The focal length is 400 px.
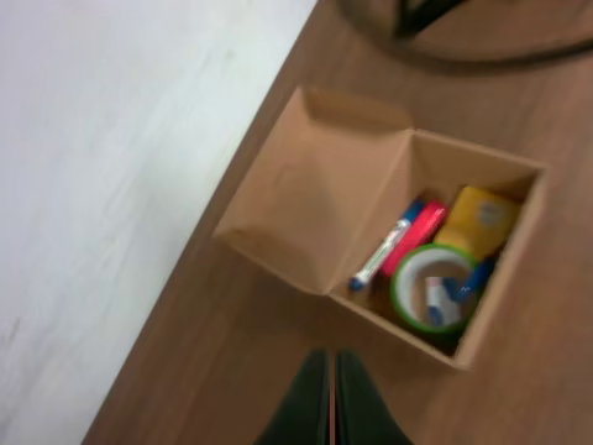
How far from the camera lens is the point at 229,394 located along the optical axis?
0.524 metres

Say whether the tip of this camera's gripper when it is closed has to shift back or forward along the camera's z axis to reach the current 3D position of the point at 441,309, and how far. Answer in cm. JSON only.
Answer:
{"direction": "forward", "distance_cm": 31.4}

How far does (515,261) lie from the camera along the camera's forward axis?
40.4 centimetres

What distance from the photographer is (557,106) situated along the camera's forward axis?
43.5 cm

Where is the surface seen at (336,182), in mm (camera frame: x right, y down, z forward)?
(44, -43, 433)

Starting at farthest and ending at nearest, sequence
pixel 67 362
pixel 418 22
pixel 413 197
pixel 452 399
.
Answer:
pixel 67 362
pixel 413 197
pixel 452 399
pixel 418 22

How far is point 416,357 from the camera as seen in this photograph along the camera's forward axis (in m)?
0.423

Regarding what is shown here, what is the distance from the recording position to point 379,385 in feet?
1.421

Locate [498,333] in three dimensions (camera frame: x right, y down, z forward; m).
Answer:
(0.207, 0.114, 0.391)

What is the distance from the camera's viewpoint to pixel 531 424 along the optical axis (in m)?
0.352

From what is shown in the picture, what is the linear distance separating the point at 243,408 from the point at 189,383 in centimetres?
9.7

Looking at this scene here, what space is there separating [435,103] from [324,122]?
0.165 metres

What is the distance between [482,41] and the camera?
0.512m

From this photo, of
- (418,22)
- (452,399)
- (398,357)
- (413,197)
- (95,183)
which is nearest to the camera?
(418,22)

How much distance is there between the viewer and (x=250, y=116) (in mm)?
672

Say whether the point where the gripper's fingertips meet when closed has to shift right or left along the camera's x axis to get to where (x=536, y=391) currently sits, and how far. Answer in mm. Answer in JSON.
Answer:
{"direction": "right", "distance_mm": 220}

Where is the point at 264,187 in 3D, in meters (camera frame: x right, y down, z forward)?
(-0.035, -0.041, 0.472)

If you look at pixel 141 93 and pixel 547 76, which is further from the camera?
pixel 141 93

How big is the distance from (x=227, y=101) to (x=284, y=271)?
326 mm

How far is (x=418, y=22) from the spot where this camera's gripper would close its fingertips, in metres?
0.242

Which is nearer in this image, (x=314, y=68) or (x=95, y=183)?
(x=95, y=183)

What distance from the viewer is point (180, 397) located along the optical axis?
0.561 meters

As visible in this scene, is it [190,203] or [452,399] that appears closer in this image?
[452,399]

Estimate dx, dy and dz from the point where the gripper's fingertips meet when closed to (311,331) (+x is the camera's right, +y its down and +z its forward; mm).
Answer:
(11, 101, 402)

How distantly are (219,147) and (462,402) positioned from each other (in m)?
0.488

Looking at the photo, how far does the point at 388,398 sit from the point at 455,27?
0.494m

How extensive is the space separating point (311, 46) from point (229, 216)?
1.215ft
